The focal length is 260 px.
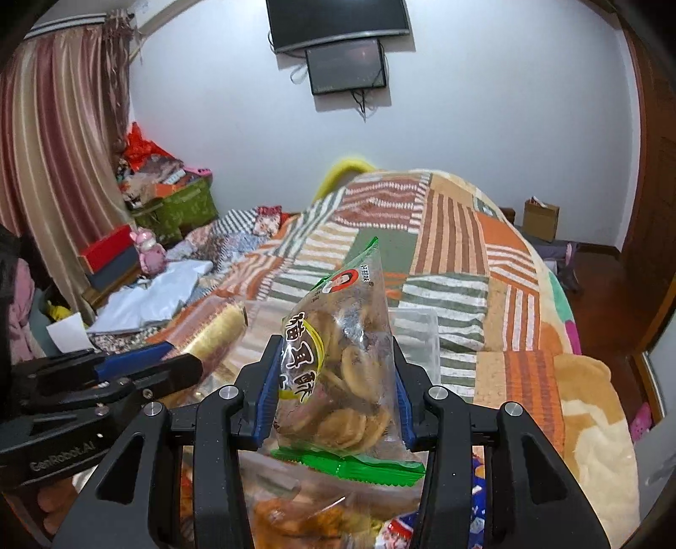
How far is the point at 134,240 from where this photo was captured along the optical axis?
85.4 cm

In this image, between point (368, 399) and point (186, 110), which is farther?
point (186, 110)

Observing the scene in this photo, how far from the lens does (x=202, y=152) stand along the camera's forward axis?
59.37 inches

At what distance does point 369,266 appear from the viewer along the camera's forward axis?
115 millimetres

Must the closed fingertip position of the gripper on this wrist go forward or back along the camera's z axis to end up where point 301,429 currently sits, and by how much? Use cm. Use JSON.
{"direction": "back", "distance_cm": 3.9}

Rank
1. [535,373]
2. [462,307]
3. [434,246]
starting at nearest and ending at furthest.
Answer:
[535,373] < [462,307] < [434,246]

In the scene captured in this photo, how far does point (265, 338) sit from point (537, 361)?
1.108 feet

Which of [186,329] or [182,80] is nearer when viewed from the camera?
[186,329]

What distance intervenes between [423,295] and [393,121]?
1239 millimetres

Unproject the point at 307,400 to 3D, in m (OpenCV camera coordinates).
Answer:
(-0.009, 0.046, 0.092)

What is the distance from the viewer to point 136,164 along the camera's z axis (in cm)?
141.5

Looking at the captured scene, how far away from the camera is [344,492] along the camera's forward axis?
0.150m

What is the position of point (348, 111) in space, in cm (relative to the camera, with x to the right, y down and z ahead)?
(10.1, -91.9, 120.5)

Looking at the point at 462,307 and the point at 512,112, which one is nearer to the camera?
the point at 462,307

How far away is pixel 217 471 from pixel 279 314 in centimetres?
32.1

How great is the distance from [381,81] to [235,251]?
107.9 centimetres

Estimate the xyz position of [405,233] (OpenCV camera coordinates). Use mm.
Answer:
(133, -83, 445)

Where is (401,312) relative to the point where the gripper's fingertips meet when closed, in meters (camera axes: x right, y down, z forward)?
(0.089, 0.004, 0.193)

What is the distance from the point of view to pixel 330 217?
531mm

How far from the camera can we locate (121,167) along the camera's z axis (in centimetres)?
135.1

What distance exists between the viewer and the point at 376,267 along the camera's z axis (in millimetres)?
116

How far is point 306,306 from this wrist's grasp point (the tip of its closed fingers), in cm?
3.2

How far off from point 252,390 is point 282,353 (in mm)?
26

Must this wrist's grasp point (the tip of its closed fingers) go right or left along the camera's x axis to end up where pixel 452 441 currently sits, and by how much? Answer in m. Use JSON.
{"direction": "right", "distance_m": 0.031}

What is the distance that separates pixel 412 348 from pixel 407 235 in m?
0.229

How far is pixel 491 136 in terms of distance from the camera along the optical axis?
1.072m

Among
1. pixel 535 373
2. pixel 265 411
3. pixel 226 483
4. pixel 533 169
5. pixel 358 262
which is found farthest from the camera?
pixel 533 169
